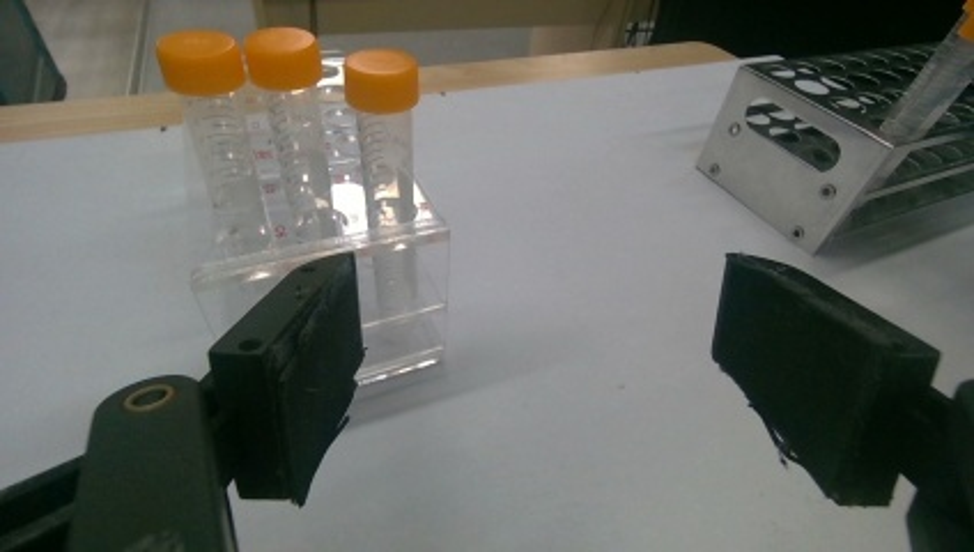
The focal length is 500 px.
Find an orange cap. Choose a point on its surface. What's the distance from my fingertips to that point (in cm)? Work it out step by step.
Where the fingertips would meet: pixel (531, 284), depth: about 11.2 cm
Orange cap: pixel (380, 70), depth: about 13.4 cm
Forward = object depth - fingertip depth = 13.4 - 11.2 = 2.2 cm
Right of the fingertips: about -3.9 cm
Down from the fingertips: about -5.8 cm
Straight-line distance = sqrt(forward^2 + right^2 + down^2) = sqrt(2.2^2 + (-3.9)^2 + (-5.8)^2) = 7.3 cm
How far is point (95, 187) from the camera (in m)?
0.28
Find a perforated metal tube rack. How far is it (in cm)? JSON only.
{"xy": [800, 155], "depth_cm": 28.7}
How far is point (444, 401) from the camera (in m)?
0.20
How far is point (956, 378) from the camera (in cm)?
23.5
